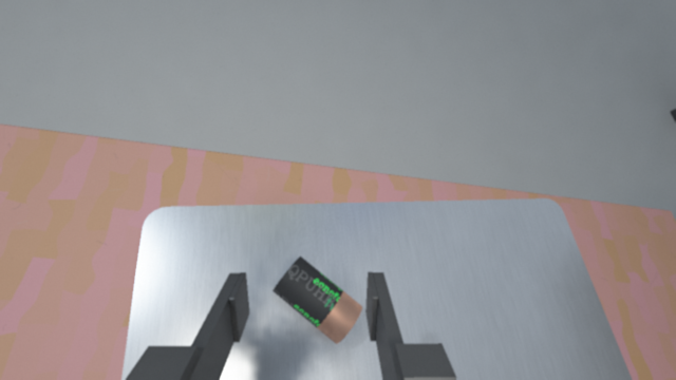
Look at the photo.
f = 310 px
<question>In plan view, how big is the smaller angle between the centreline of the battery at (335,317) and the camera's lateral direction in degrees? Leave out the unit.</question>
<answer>36</answer>
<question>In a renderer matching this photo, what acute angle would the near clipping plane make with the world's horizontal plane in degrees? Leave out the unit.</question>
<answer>27</answer>
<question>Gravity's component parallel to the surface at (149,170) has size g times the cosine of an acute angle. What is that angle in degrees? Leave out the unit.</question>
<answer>90</answer>
